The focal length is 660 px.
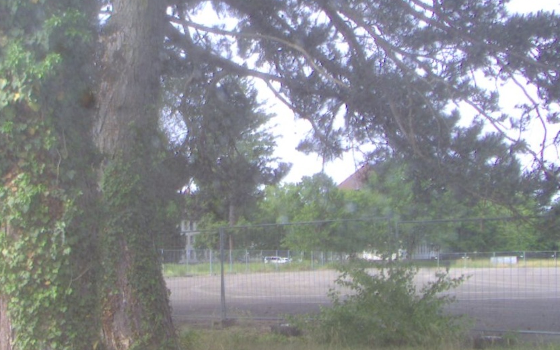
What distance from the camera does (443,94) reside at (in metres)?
6.36

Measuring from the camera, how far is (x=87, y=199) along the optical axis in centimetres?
491

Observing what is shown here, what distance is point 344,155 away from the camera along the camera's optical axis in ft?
43.8

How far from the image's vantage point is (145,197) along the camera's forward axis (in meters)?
7.18

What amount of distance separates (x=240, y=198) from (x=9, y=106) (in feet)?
34.8

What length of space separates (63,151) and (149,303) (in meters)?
2.56

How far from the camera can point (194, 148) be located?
1409 centimetres

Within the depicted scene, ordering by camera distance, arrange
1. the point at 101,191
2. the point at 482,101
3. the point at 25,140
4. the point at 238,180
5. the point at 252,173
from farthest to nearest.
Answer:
1. the point at 252,173
2. the point at 238,180
3. the point at 482,101
4. the point at 101,191
5. the point at 25,140

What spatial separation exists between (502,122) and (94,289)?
27.8 ft

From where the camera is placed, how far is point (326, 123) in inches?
534

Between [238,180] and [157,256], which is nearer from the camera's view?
[157,256]

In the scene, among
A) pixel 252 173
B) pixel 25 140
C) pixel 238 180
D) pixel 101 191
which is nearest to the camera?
pixel 25 140

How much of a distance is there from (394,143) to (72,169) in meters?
10.4

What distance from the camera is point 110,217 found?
5311 mm

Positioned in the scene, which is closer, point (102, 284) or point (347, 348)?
point (102, 284)

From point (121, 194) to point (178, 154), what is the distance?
7.57 m

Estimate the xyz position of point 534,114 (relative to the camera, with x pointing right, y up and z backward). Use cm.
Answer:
(312, 68, -917)

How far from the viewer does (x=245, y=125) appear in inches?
629

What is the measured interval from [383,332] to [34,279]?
6582mm

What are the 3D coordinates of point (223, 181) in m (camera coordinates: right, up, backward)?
(-1.22, -0.12, -13.92)

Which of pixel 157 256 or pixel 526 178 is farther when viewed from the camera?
pixel 526 178

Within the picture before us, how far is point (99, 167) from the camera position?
541 cm

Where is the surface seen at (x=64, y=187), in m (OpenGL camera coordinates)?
(-1.57, -0.07, -4.66)
